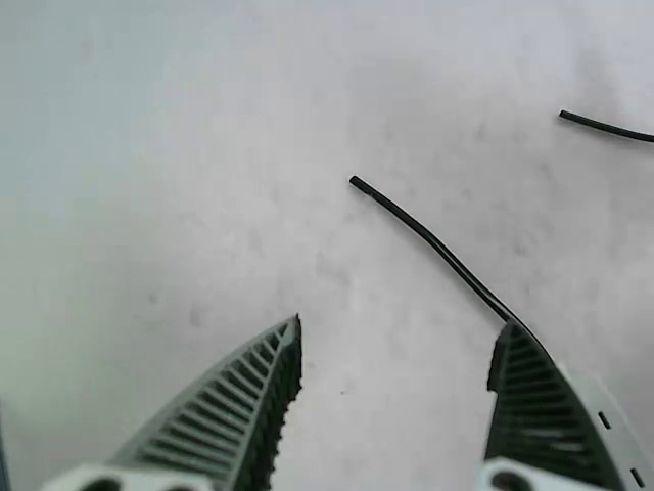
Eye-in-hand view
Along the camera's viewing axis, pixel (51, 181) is 29 centimeters out.
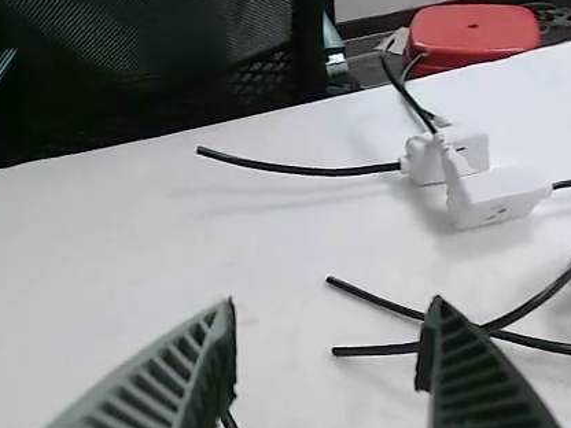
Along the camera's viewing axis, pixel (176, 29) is 68 centimeters out.
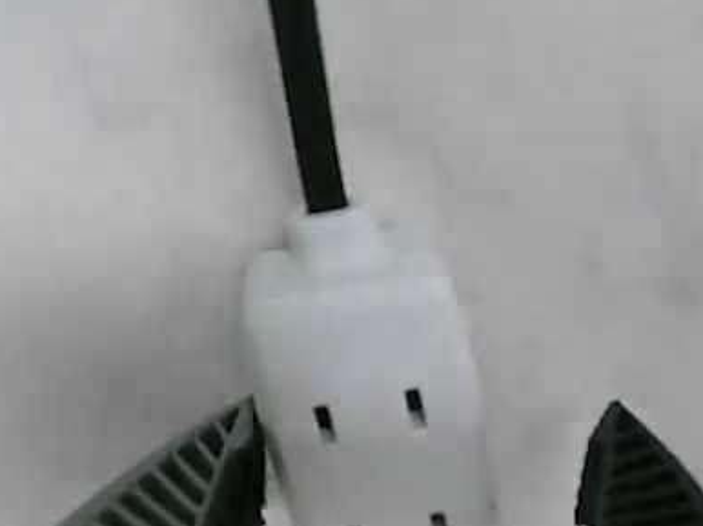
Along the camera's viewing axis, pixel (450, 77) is 11 centimeters out.
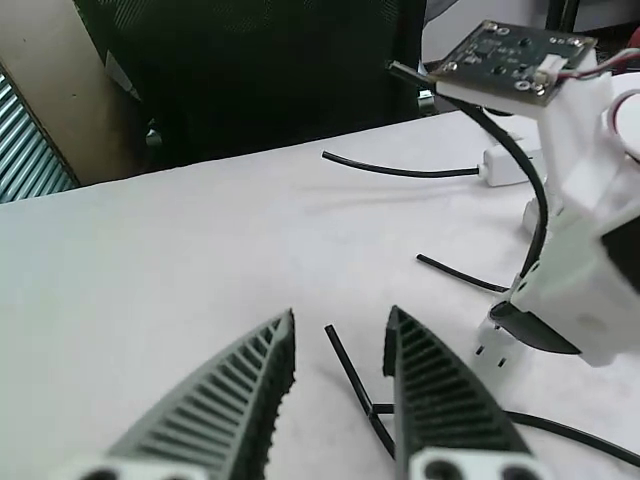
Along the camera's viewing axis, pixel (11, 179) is 91 centimeters out.
